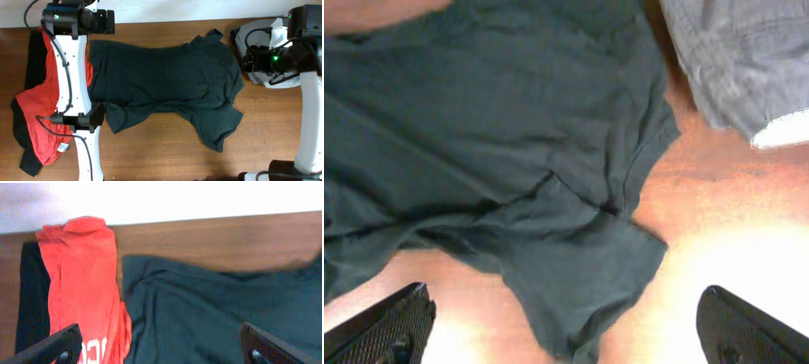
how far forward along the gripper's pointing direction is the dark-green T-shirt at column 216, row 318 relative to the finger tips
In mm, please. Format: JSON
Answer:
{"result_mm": 226}
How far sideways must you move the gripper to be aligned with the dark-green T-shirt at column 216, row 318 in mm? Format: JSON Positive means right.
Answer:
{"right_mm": 129}
